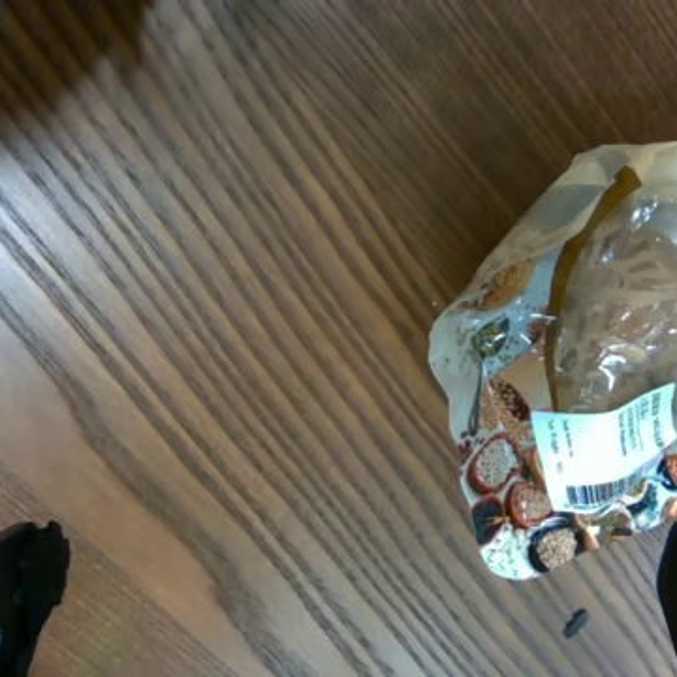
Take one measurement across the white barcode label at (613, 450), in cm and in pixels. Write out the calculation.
Physical span ≈ 3.9 cm
Opposite edges: (543, 465), (676, 438)
Span in the image = √((676 − 543)² + (465 − 438)²) = 136 px
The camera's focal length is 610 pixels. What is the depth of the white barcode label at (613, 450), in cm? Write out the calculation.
Depth = focal length × physical span ÷ span in the image = 610 × 3.9 ÷ 136 = 17.5 cm
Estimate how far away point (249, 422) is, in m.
0.199
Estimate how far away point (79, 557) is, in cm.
21.5
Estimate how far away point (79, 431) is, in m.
0.200
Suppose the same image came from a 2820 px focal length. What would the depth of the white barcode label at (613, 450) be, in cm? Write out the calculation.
Depth = focal length × physical span ÷ span in the image = 2820 × 3.9 ÷ 136 = 80.9 cm
